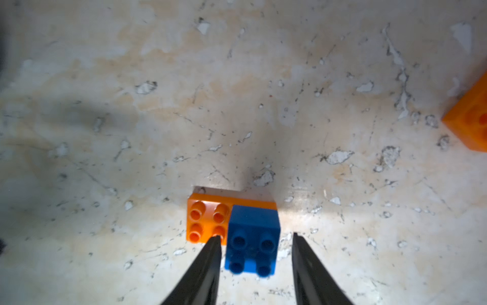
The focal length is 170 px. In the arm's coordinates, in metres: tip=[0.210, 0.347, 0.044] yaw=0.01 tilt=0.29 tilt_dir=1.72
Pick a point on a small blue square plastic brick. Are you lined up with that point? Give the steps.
Small blue square plastic brick: at (253, 229)
Going straight down, the gripper lands at: (250, 246)
Offset right in the image ≈ 0.002 m
Offset up in the image ≈ 0.010 m
Image right, in the arm's axes = (cos(yaw), sin(yaw)) = (cos(0.01), sin(0.01)) = (1.000, 0.010)
Image up, in the arm's axes = (-sin(yaw), cos(yaw)) = (-0.010, 1.000)
Move = offset right * image right + offset up * image up = 0.002 * (1.000, 0.010) + 0.010 * (-0.010, 1.000) = (0.002, 0.010) m
Goal = tip + move = (0.210, 0.347) + (0.002, 0.010) = (0.212, 0.357) m
Length of the move = sqrt(0.002^2 + 0.010^2) = 0.010 m
Lined up (within 0.02 m)? 0.010 < 0.02, so yes
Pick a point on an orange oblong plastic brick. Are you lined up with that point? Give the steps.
Orange oblong plastic brick: at (205, 219)
Going straight down, the gripper lands at: (250, 246)
Offset right in the image ≈ -0.031 m
Offset up in the image ≈ 0.002 m
Image right, in the arm's axes = (cos(yaw), sin(yaw)) = (cos(0.01), sin(0.01)) = (1.000, 0.010)
Image up, in the arm's axes = (-sin(yaw), cos(yaw)) = (-0.010, 1.000)
Move = offset right * image right + offset up * image up = -0.031 * (1.000, 0.010) + 0.002 * (-0.010, 1.000) = (-0.031, 0.002) m
Goal = tip + move = (0.210, 0.347) + (-0.031, 0.002) = (0.179, 0.349) m
Length of the move = sqrt((-0.031)^2 + 0.002^2) = 0.031 m
Lined up (within 0.02 m)? 0.031 >= 0.02, so no
